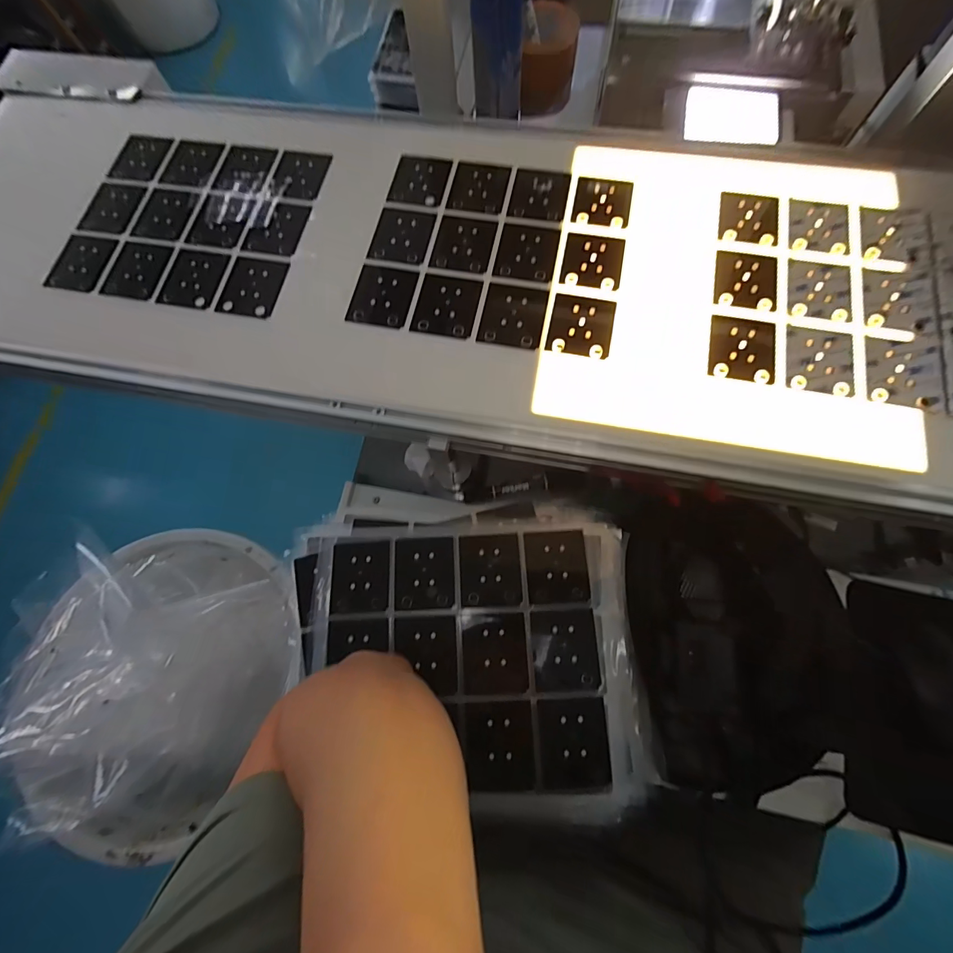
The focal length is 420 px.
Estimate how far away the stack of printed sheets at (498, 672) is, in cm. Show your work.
Edges: (302, 647), (631, 647)
Real span ≈ 29.4 cm
Span in pixels = 631 - 302 = 329 px
Depth = focal length × real span / span in pixels = 420 × 29.4 / 329 = 37.5 cm
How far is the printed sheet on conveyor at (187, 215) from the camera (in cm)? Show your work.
Edges: (45, 284), (330, 157)
Real span ≈ 31.4 cm
Span in pixels = √((330 - 45)² + (284 - 157)²) = 312 px
Depth = focal length × real span / span in pixels = 420 × 31.4 / 312 = 42.3 cm
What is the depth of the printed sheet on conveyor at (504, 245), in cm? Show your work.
Edges: (372, 236), (619, 274)
Real span ≈ 23.6 cm
Span in pixels = √((619 - 372)² + (274 - 236)²) = 250 px
Depth = focal length × real span / span in pixels = 420 × 23.6 / 250 = 39.6 cm
